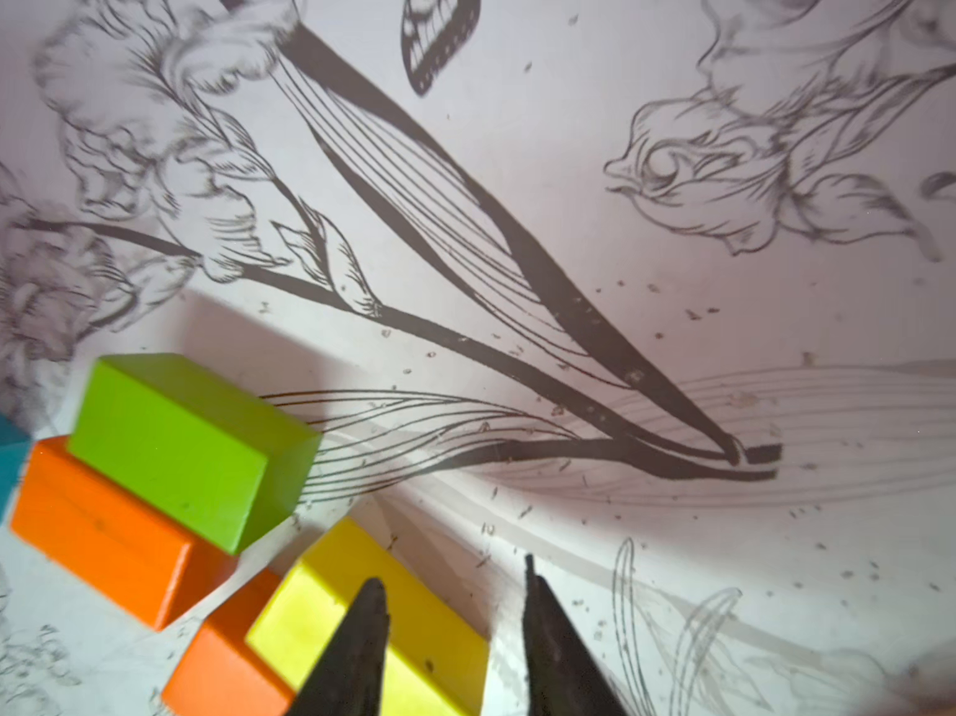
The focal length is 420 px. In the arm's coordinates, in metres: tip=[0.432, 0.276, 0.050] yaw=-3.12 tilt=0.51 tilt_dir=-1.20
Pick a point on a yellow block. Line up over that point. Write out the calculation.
Yellow block: pixel (435, 662)
Where the gripper would land: (475, 538)
Error right in the picture ≈ -0.008 m
Error up in the picture ≈ -0.024 m
Picture right, in the arm's axes = (cos(yaw), sin(yaw)) = (cos(-3.12), sin(-3.12)) = (-1.000, -0.022)
Picture up, in the arm's axes = (-sin(yaw), cos(yaw)) = (0.022, -1.000)
Move = error right · picture right + error up · picture up = -0.008 · (-1.000, -0.022) + (-0.024) · (0.022, -1.000) = (0.007, 0.024) m
New position = tip + move = (0.432, 0.276) + (0.007, 0.024) = (0.439, 0.300) m
Length of the move = √(0.007² + 0.024²) = 0.025 m
Lined up before moving (within 0.02 m)? 0.025 ≥ 0.02, so no
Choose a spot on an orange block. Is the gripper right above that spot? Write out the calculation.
Orange block: pixel (121, 546)
Where the gripper would land: (475, 538)
Error right in the picture ≈ -0.099 m
Error up in the picture ≈ 0.001 m
Picture right, in the arm's axes = (cos(yaw), sin(yaw)) = (cos(-3.12), sin(-3.12)) = (-1.000, -0.022)
Picture up, in the arm's axes = (-sin(yaw), cos(yaw)) = (0.022, -1.000)
Move = error right · picture right + error up · picture up = -0.099 · (-1.000, -0.022) + 0.001 · (0.022, -1.000) = (0.099, 0.001) m
New position = tip + move = (0.432, 0.276) + (0.099, 0.001) = (0.531, 0.277) m
Length of the move = √(0.099² + 0.001²) = 0.099 m
Lined up (within 0.02 m)? 0.099 ≥ 0.02, so no
